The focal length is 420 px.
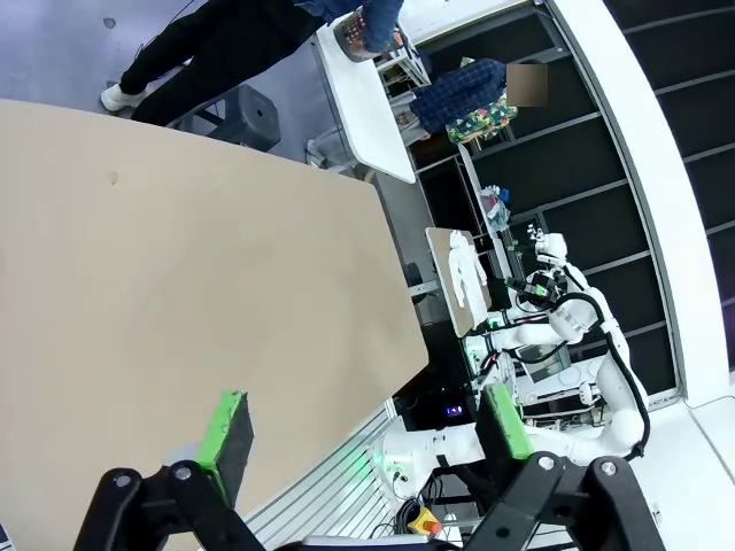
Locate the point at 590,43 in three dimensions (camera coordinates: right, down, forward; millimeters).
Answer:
(2286, -2439, 3333)

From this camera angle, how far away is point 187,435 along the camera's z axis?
0.478 metres

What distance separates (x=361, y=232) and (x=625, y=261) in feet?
12.262

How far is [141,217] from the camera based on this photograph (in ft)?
1.659

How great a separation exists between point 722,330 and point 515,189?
2.762 metres

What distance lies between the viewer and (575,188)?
12.788 feet

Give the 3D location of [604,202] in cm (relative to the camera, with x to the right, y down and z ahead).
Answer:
(244.8, -81.7, 377.1)

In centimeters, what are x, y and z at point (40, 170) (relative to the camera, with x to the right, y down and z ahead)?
(-38.5, -13.2, 37.3)

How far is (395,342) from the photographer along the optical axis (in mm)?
1103

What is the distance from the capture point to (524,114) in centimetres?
396.4

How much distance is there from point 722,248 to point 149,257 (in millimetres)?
4660

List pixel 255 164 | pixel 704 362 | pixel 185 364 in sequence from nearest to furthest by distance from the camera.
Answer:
pixel 185 364
pixel 255 164
pixel 704 362

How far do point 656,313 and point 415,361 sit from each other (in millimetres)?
3786

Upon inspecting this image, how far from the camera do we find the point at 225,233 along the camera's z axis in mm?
651

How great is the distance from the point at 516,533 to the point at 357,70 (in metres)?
1.746

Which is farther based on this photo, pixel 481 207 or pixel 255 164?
pixel 481 207

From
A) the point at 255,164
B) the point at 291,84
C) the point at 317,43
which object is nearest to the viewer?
the point at 255,164

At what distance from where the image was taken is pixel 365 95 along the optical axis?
5.066 feet

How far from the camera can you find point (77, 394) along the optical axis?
36.3 centimetres

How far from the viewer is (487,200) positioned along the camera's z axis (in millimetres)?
4144

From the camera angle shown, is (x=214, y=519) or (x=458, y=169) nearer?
(x=214, y=519)

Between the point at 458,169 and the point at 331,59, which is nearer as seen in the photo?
the point at 331,59

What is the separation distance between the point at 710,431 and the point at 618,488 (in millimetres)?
4211
